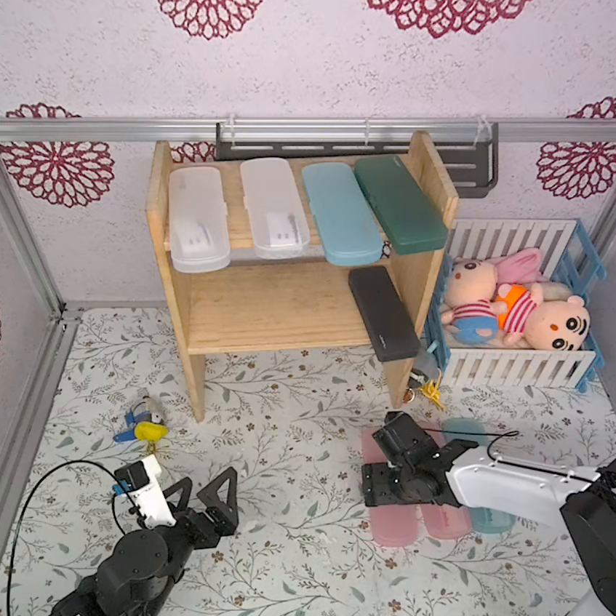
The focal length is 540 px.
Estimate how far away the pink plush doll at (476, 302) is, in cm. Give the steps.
Edges: (476, 260), (476, 343)
Actual span ~ 16.8 cm
Span in the image = 343 - 260 = 83 px
Depth = focal length * actual span / span in the image = 540 * 16.8 / 83 = 109.3 cm
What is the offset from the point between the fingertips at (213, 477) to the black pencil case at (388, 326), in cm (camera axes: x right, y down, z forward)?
27.2, -22.0, 12.0
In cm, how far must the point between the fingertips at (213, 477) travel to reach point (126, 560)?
21.6
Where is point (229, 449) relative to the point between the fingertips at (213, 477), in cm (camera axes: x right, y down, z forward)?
-0.3, 0.1, 23.7
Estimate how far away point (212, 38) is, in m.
0.850
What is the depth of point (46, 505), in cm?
93.5
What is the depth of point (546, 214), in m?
1.128
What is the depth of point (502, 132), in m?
0.943
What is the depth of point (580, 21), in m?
0.841
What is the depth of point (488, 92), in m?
0.922
